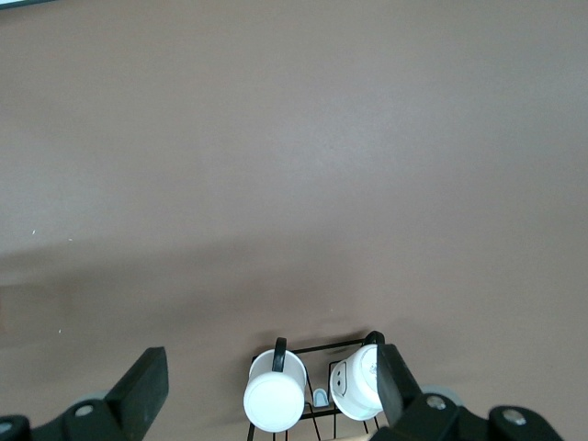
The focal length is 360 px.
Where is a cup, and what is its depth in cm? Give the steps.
Pixel: (274, 392)
Edge pixels: (249, 379), (303, 391)
Apparent size = √((303 - 249)² + (391 - 379)²) = 55 px
Physical size ≈ 8.1 cm
Depth = focal length × physical size / apparent size = 360 × 8.1 / 55 = 53.0 cm
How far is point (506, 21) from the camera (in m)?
0.581
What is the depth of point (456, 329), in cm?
64.4
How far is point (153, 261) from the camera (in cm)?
62.9
